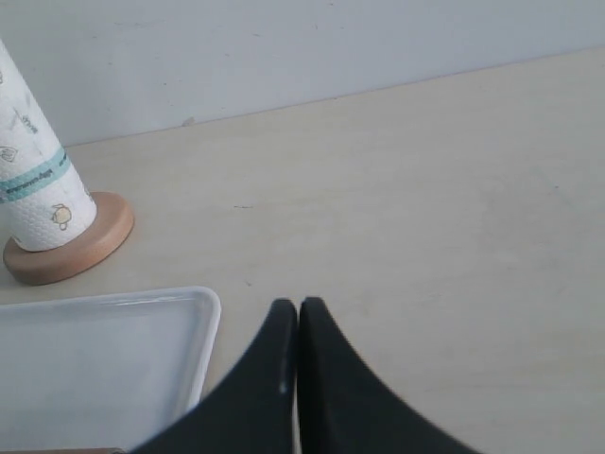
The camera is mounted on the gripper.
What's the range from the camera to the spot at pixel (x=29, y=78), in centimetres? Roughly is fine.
around 66 centimetres
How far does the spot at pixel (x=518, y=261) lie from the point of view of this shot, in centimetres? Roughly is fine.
around 36 centimetres
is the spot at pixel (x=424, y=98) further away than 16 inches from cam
yes
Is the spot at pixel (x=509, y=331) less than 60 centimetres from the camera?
yes
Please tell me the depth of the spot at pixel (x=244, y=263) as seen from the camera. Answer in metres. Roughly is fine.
around 0.42 metres
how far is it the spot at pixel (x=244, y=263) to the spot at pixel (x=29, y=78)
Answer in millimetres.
around 463 millimetres
